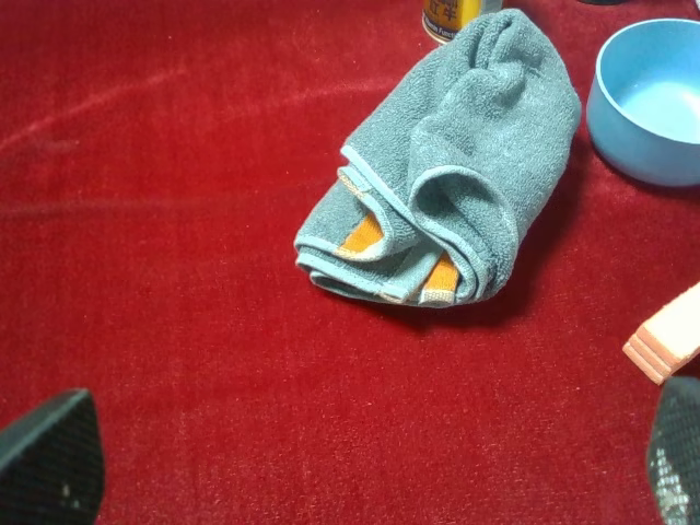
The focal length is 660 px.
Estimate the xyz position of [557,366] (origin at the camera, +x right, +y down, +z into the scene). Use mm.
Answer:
(119, 62, 383)

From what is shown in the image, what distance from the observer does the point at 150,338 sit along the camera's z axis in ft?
1.301

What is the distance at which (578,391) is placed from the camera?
1.230ft

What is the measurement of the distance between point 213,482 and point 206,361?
69 mm

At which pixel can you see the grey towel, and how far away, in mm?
(448, 164), 349 mm

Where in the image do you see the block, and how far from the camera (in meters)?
(667,334), 0.354 meters

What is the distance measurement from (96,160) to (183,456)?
22.5 cm

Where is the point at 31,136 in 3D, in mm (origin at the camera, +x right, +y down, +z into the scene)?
(-229, -88, 483)

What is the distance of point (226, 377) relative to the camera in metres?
0.382

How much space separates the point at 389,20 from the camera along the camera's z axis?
1.779 feet

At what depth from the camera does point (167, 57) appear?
1.719 ft

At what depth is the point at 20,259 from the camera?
0.427m

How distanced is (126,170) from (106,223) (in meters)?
0.045

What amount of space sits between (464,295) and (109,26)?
37.6 centimetres

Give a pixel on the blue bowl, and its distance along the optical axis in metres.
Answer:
[651, 98], 0.485 metres

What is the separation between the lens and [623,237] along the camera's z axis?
1.406 ft

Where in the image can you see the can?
(454, 14)

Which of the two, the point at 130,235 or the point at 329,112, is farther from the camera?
the point at 329,112

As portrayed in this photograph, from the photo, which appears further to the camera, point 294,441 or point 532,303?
point 532,303

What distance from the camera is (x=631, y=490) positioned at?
13.63 inches

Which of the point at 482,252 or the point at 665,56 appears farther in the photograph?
the point at 665,56
